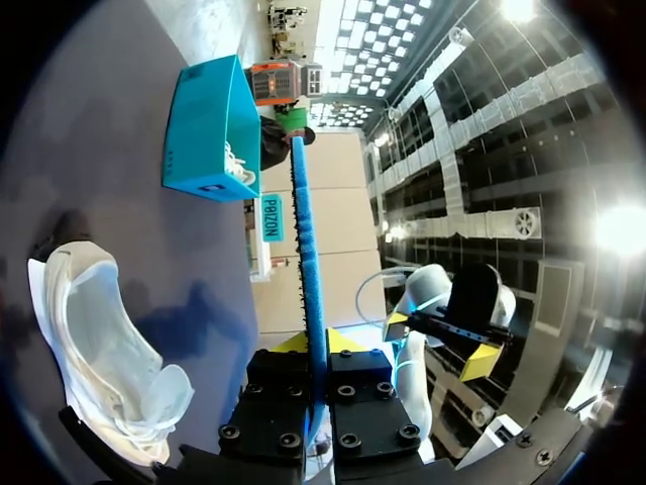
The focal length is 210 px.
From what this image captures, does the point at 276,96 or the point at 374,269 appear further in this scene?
the point at 276,96

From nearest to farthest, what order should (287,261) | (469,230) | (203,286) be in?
(203,286)
(287,261)
(469,230)

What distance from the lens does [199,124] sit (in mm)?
307

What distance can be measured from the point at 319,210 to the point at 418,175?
4.349 metres

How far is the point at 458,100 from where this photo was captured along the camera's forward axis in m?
3.164

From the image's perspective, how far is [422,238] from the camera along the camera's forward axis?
5578mm

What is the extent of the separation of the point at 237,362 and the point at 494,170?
16.072 feet

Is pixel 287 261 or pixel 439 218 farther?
pixel 439 218

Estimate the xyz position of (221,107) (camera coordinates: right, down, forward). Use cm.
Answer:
(-18.7, -26.3, 30.6)

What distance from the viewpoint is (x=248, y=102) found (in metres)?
0.510

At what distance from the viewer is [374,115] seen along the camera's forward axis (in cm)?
652.6

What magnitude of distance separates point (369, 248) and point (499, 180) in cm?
330.9

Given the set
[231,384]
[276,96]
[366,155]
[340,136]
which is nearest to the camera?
[231,384]

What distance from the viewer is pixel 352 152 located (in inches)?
98.83

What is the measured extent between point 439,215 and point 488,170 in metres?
1.835

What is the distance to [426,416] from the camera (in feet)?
1.179

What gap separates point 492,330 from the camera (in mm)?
168

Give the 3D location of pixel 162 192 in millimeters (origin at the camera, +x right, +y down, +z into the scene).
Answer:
(-305, -106, 316)

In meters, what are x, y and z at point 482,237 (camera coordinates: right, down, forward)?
(3.427, -0.207, 3.564)

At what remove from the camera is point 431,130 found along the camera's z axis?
440.2 cm

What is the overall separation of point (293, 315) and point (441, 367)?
194.58 inches

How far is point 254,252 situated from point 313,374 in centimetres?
193.7

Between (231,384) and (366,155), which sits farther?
(366,155)
